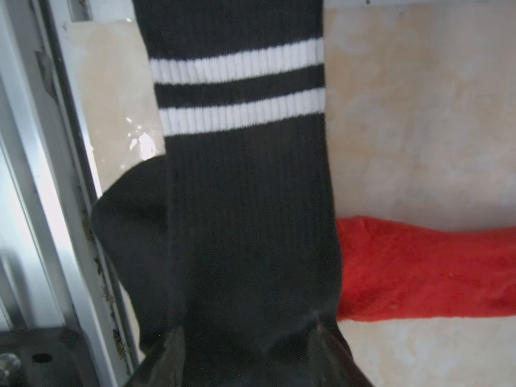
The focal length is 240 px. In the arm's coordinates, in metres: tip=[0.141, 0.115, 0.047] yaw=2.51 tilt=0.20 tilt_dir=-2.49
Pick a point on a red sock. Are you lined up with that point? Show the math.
Red sock: at (416, 271)
Going straight down, the gripper lands at: (235, 275)
Gap right in the image: about 0.084 m
Gap up in the image: about 0.012 m
Image right, in the arm's axes = (cos(yaw), sin(yaw)) = (cos(2.51), sin(2.51)) = (-0.807, 0.590)
Image up, in the arm's axes = (-sin(yaw), cos(yaw)) = (-0.590, -0.807)
Move = gap right * image right + gap up * image up = 0.084 * (-0.807, 0.590) + 0.012 * (-0.590, -0.807) = (-0.075, 0.040) m
New position = tip + move = (0.141, 0.115) + (-0.075, 0.040) = (0.066, 0.155) m
Length of the move = sqrt((-0.075)^2 + 0.040^2) = 0.085 m
Lined up (within 0.02 m)? 0.085 >= 0.02, so no
